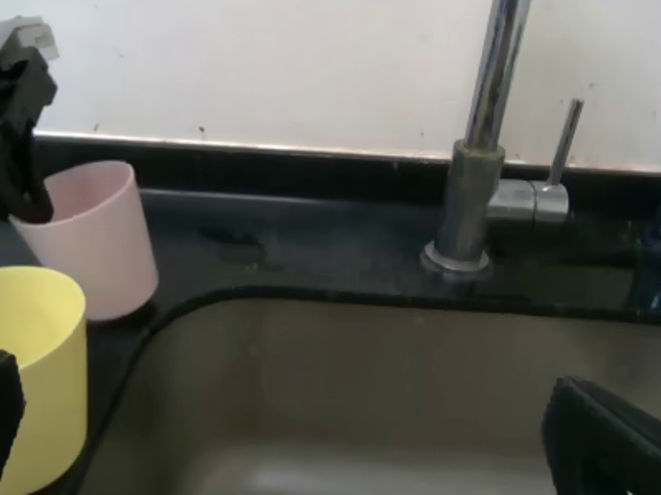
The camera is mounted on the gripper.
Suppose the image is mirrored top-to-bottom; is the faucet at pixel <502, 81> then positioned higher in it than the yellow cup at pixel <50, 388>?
No
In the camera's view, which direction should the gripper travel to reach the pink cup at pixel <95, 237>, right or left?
Left
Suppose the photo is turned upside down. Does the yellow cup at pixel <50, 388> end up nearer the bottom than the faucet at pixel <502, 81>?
No
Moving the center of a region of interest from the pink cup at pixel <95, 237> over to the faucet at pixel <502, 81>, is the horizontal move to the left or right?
Right
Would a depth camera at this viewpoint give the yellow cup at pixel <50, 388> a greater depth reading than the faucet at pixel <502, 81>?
No
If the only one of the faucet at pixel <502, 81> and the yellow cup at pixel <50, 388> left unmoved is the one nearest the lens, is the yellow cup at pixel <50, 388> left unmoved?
Yes
